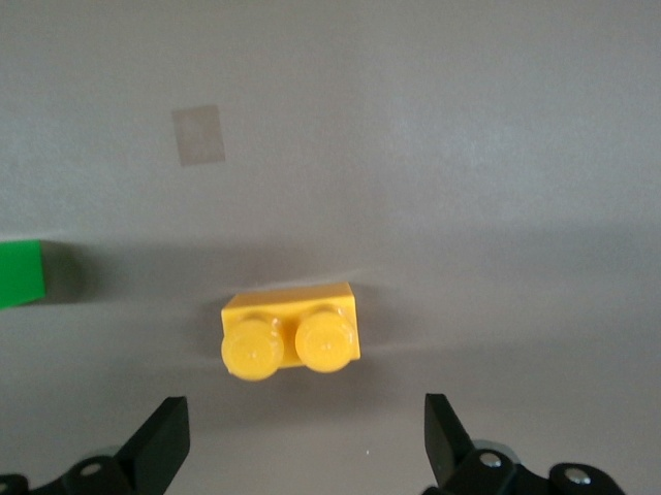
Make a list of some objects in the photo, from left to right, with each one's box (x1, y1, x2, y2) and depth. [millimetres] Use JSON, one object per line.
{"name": "green block", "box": [0, 240, 45, 309], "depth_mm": 196}
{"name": "yellow toy brick", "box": [221, 283, 360, 381], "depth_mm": 177}

